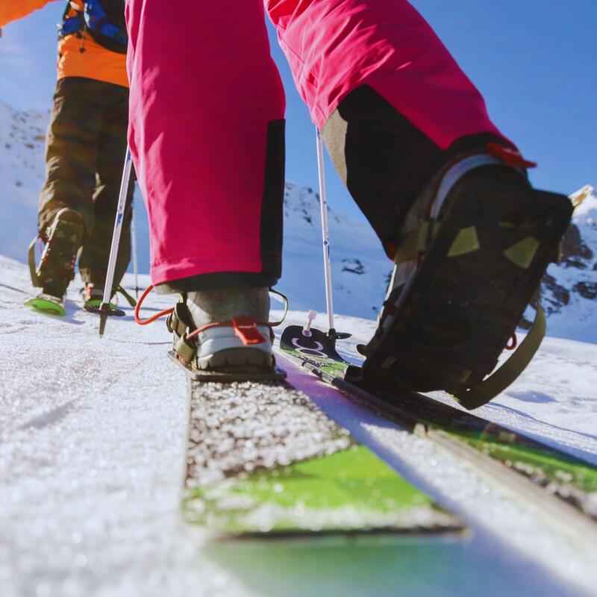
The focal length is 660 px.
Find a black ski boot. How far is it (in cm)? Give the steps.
Position in the image: (466, 280)
Edges: (419, 389), (519, 157)
Apparent size = √((519 − 419)² + (389 − 157)²) = 253 px
True size ≈ 23.3 cm
Depth = focal length × true size / apparent size = 660 × 23.3 / 253 = 60.8 cm
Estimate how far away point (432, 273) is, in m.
0.59
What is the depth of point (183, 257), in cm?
64.8
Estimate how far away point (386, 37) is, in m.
0.67
